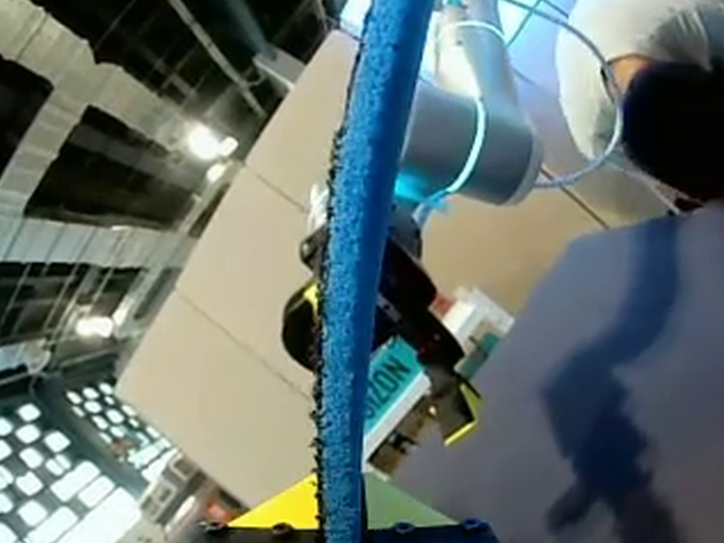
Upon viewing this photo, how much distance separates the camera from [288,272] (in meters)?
2.287

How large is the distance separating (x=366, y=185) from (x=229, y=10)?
24.714 ft

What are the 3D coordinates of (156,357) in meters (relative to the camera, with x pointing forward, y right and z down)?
(2.495, -1.145, 0.472)

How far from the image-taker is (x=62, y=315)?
7539 mm

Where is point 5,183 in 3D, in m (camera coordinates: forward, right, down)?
(4.867, -4.515, -1.181)

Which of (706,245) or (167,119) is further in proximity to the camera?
(167,119)

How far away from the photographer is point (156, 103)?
6.414m

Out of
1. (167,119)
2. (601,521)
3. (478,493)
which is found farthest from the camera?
(167,119)

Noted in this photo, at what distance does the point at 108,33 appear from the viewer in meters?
5.013

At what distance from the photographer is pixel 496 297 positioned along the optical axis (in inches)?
83.35

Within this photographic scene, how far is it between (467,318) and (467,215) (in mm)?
580

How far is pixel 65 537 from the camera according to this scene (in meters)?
5.742

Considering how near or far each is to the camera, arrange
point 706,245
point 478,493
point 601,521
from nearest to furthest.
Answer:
point 601,521, point 706,245, point 478,493

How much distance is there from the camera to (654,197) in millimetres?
2005

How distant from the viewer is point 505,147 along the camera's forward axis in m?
0.439

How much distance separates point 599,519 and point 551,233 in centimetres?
186.4

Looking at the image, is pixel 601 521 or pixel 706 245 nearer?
pixel 601 521

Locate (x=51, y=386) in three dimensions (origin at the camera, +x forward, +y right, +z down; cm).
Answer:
(751.3, -580.7, 211.2)

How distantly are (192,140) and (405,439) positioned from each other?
23.971ft

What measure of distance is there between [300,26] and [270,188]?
271.72 inches

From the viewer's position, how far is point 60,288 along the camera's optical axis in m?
7.118

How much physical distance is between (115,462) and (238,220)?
7.123 metres
